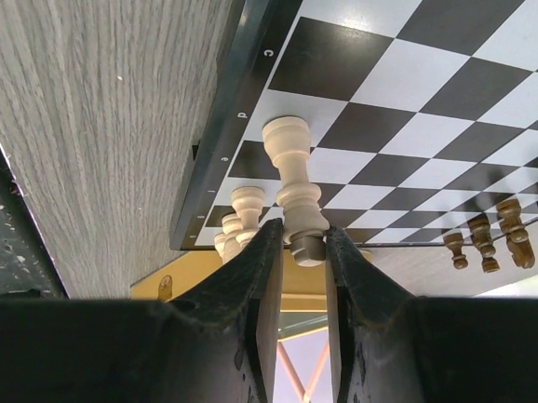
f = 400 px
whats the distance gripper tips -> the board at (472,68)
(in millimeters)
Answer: 83
